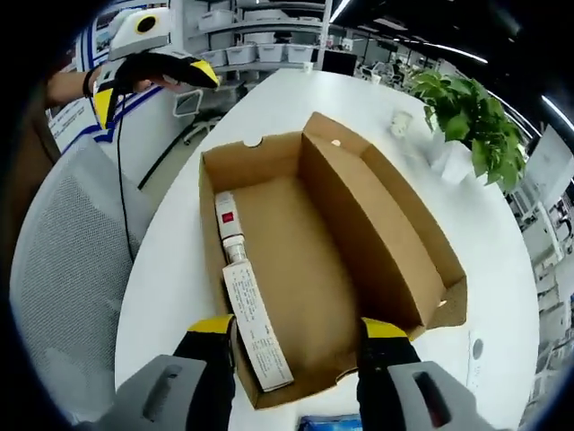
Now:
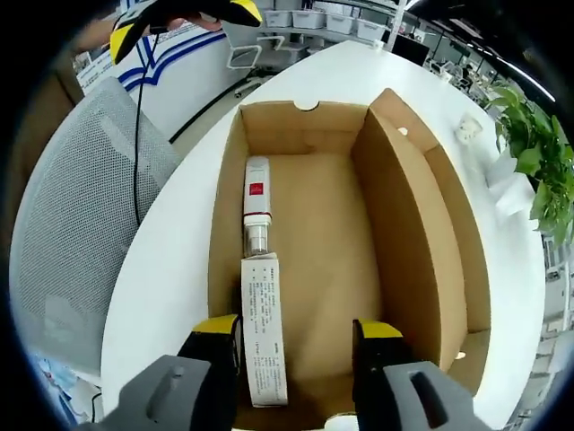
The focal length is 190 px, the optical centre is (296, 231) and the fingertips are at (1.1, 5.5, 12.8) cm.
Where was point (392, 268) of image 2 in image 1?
[352, 252]
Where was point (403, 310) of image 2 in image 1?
[373, 286]
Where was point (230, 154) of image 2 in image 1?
[203, 191]
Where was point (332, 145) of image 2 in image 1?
[281, 170]
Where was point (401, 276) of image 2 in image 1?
[361, 255]
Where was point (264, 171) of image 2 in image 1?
[230, 203]
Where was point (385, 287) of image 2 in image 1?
[351, 268]
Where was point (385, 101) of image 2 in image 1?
[315, 123]
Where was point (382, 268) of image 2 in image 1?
[346, 255]
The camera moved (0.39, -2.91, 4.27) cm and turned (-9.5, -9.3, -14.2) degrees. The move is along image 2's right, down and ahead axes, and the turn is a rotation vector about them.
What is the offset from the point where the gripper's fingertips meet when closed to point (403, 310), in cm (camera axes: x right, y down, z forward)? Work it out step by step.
Match in image 1: (373, 286)
Lens distortion: too large to triangulate
Depth by eye ≈ 14.4 cm
Right of the camera ≈ 9.8 cm
Down from the camera ≈ 7.3 cm
Offset = (right, down, depth) - fingertips = (9.8, 7.3, 14.4) - (1.1, 5.5, 12.8) = (8.7, 1.8, 1.6) cm
Between the fingers? no
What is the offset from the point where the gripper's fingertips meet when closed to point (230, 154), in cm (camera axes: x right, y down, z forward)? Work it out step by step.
Match in image 1: (203, 191)
Lens distortion: too large to triangulate
Depth by eye ≈ 16.0 cm
Right of the camera ≈ -6.2 cm
Down from the camera ≈ -7.2 cm
Offset = (right, down, depth) - fingertips = (-6.2, -7.2, 16.0) - (1.1, 5.5, 12.8) = (-7.3, -12.7, 3.2) cm
Between the fingers? no
